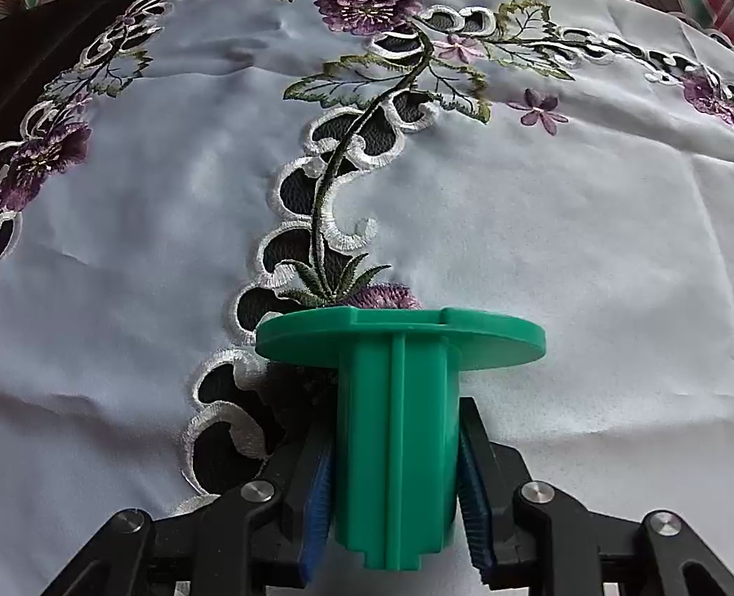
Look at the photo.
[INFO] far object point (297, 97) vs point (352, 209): point (297, 97)
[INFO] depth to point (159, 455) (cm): 11.6
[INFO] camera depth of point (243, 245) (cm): 14.8
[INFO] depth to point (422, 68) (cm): 19.0
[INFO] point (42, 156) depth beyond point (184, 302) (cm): 3.0
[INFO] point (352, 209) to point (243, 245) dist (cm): 4.1
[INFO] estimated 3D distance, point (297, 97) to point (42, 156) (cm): 13.7
